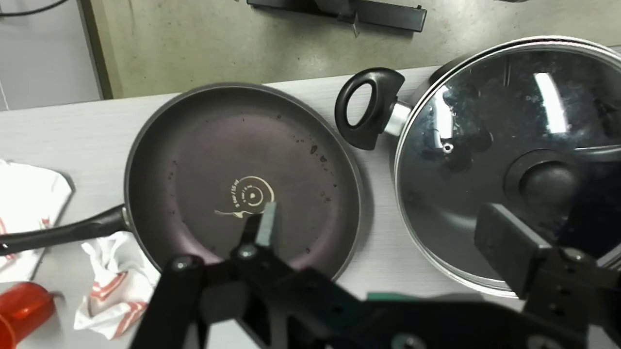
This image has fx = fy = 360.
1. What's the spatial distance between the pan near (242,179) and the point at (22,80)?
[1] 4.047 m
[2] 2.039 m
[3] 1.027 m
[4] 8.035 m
3
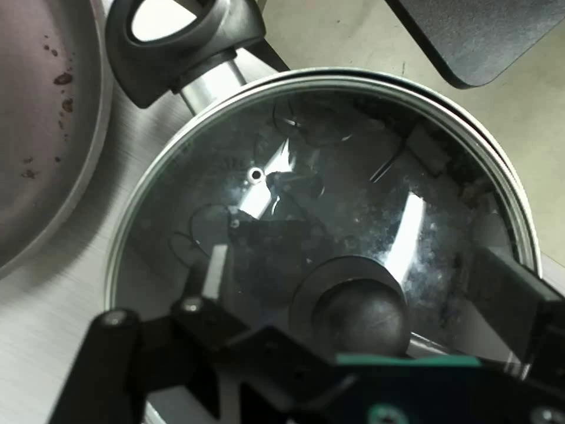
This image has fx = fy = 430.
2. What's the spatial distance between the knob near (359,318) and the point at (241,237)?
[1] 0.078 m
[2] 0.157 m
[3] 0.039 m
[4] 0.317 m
1
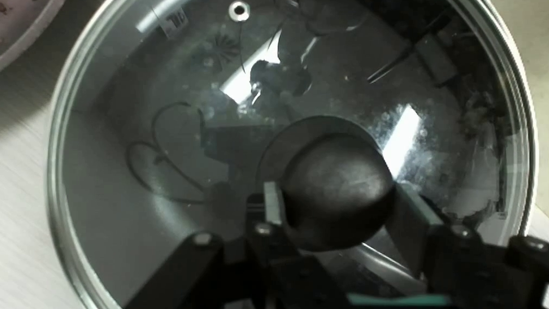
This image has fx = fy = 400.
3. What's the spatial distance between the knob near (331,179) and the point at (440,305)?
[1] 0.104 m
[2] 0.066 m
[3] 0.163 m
2
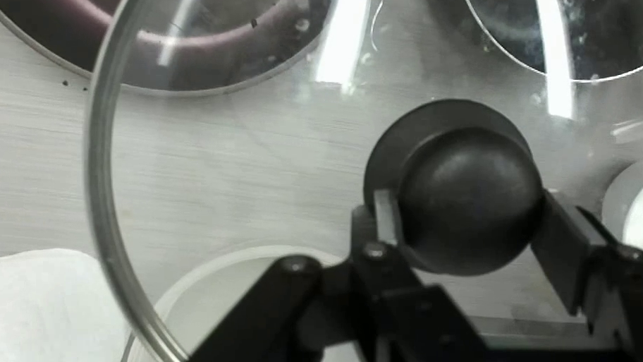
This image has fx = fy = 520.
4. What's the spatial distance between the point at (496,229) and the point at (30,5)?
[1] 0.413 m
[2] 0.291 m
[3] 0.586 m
1
